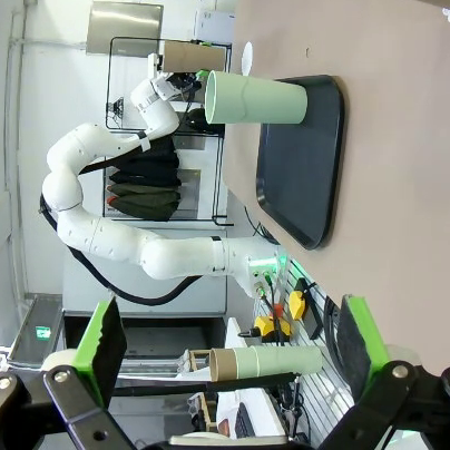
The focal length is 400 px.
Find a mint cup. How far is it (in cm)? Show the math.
Position in the image: (236, 98)
Edge pixels: (205, 97), (306, 97)
Size in the image = 306 - 205 = 101 px
Actual size ≈ 16.6 cm
Depth = focal length * actual size / size in the image = 400 * 16.6 / 101 = 65.7 cm
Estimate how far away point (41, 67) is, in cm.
363.0
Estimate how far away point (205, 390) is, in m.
0.774
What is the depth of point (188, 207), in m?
4.602
